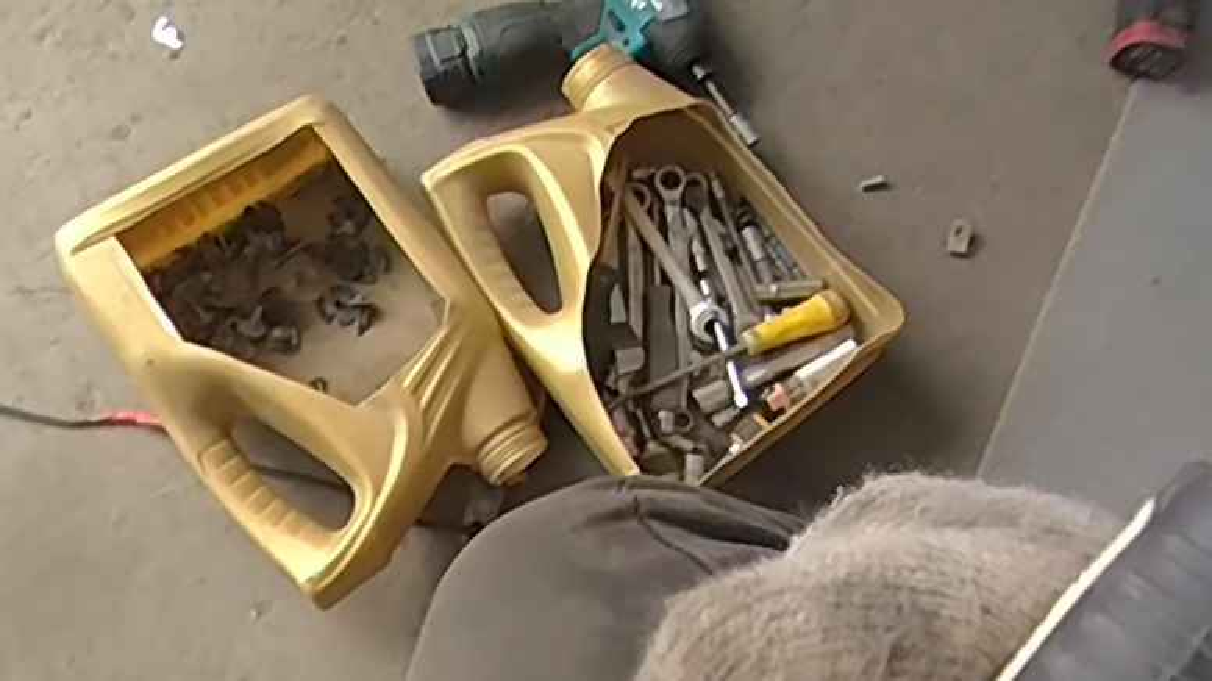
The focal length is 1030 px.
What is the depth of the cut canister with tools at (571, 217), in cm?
71.0
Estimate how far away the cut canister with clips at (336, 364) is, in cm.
68.5
